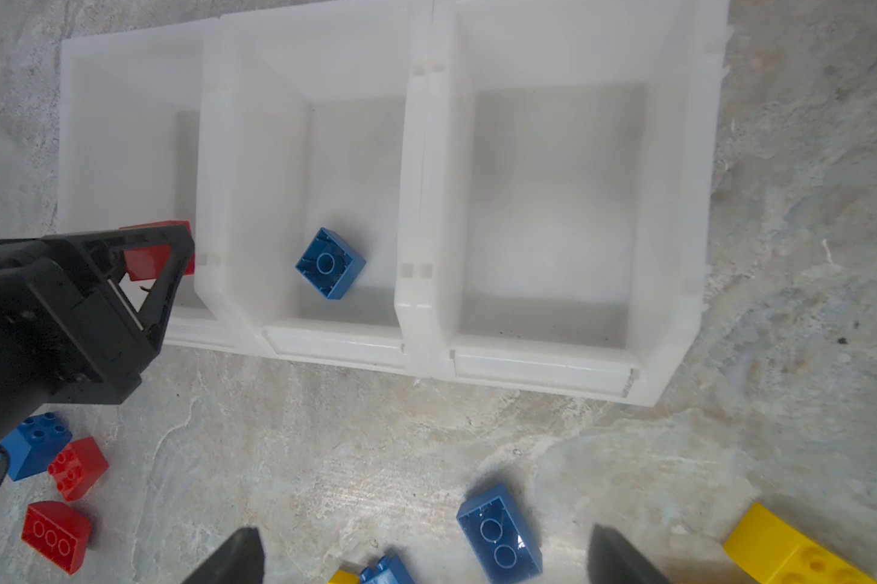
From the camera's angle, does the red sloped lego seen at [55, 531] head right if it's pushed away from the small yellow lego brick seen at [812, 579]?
no
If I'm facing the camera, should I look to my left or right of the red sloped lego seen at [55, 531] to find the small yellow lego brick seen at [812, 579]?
left
